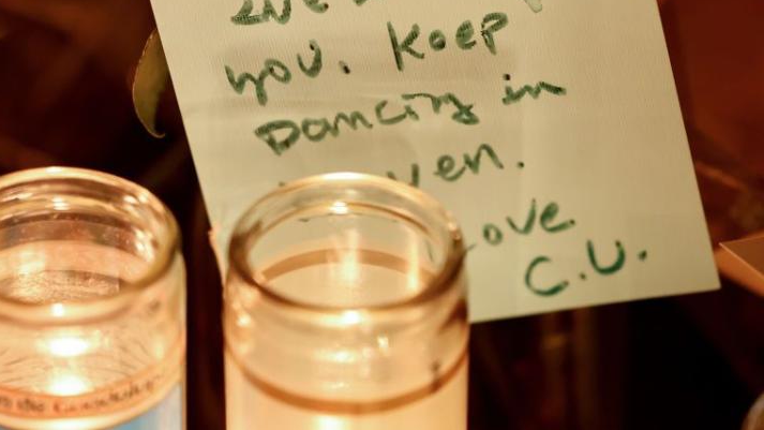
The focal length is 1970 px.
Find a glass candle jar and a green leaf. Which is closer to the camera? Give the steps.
Glass candle jar: pixel (346, 310), depth ≈ 46.3 cm
Green leaf: pixel (150, 84), depth ≈ 58.0 cm
Comparison: 46.3 < 58.0
Answer: glass candle jar
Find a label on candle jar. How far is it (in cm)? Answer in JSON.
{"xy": [79, 408], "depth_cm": 47.1}
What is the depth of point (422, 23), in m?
0.56
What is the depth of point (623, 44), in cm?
55.9
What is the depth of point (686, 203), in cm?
56.5
